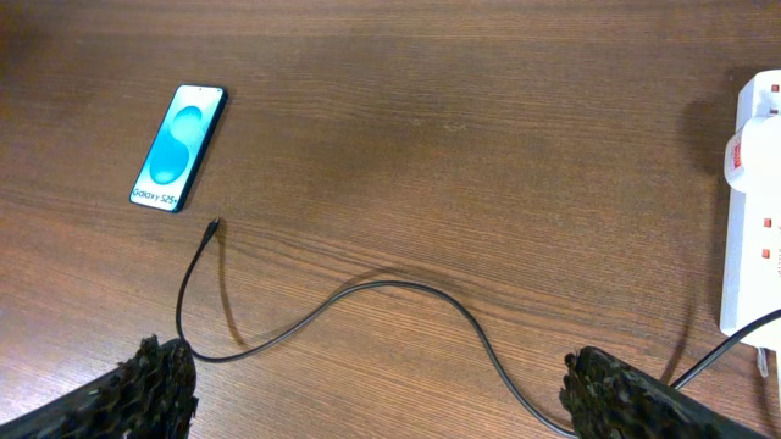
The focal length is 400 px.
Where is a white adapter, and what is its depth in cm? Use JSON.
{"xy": [752, 157], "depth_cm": 26.3}
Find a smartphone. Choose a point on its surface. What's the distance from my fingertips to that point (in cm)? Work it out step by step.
Where the fingertips would meet: at (386, 363), depth ≈ 9.5 cm
Smartphone: at (169, 170), depth ≈ 45.2 cm
Ahead = object depth - fingertip depth = 45.2 - 9.5 = 35.7 cm
Right of the fingertips ≈ -25.0 cm
Down from the fingertips ≈ -9.0 cm
Straight-line distance = √(ahead² + right² + down²) = √(35.7² + (-25.0)² + (-9.0)²) = 44.5 cm
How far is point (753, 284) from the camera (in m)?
0.27
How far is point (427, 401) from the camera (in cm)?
31.7
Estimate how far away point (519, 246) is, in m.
0.34
